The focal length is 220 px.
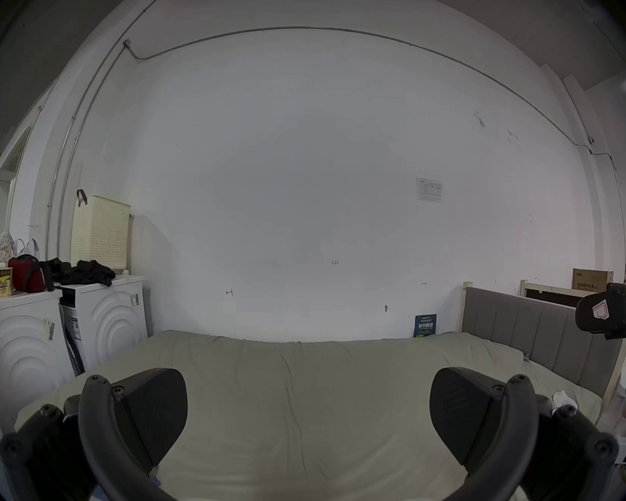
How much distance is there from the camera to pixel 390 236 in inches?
51.59

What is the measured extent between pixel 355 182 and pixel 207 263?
3.483ft

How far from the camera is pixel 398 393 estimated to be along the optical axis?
0.629m

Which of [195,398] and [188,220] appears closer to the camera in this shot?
[195,398]

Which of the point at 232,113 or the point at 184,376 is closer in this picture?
the point at 184,376

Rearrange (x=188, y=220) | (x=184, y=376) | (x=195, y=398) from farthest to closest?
(x=188, y=220) → (x=184, y=376) → (x=195, y=398)

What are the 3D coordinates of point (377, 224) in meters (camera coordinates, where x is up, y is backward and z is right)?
(0.164, -1.310, 0.401)

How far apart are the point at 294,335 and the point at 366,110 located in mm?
1623

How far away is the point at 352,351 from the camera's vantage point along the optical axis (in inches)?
41.00

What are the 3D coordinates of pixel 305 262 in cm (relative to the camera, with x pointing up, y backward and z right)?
(-7.0, -127.7, -4.7)

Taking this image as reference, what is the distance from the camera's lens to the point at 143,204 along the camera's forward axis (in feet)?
4.070

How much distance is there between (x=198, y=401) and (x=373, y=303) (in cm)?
108.3

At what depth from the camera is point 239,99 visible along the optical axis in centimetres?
130.3

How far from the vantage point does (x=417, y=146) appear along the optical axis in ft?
4.410

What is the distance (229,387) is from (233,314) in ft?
2.063

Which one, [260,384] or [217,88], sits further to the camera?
[217,88]

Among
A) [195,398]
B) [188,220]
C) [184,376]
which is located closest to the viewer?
[195,398]

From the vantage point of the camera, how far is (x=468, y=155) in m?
1.345

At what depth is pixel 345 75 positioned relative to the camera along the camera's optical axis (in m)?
1.356

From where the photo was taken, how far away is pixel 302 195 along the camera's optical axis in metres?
1.296

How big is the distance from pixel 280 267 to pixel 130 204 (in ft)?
4.188

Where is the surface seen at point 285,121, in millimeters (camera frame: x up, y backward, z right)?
(885, -1311, -182)

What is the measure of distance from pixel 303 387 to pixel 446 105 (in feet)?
7.268
